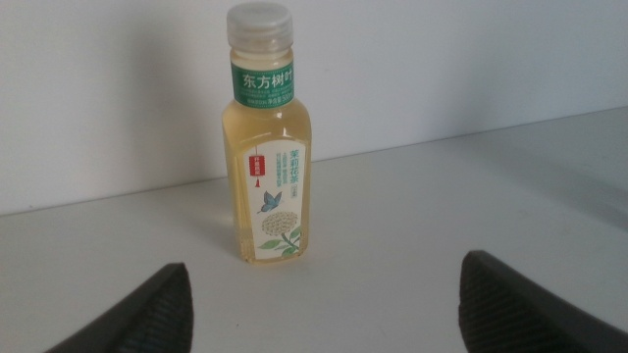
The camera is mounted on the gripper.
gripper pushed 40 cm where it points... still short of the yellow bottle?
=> nope
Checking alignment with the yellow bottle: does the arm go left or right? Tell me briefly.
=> Easy: left.
